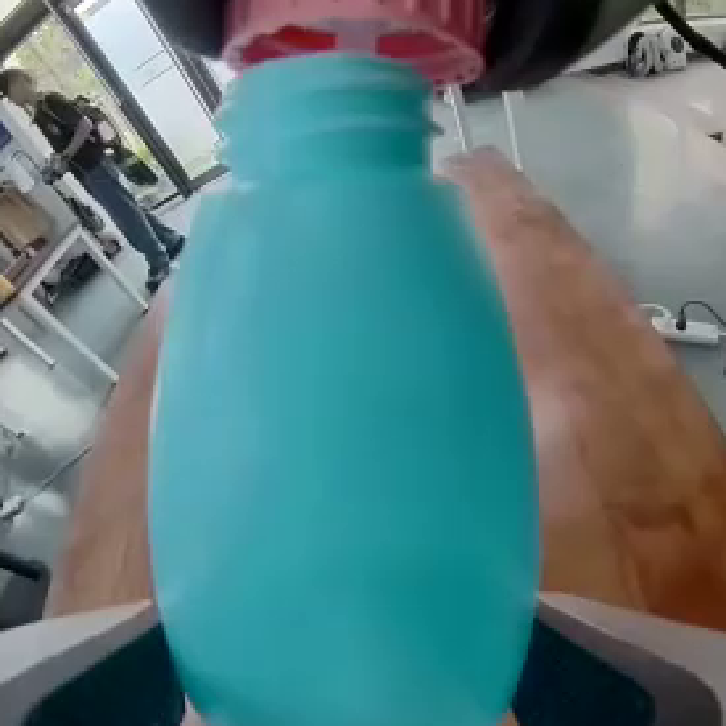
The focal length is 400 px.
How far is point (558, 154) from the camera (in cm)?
181.6
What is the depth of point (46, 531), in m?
1.59
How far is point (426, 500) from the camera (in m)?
0.07
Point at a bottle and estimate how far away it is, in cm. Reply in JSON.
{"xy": [339, 442], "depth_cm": 6.7}
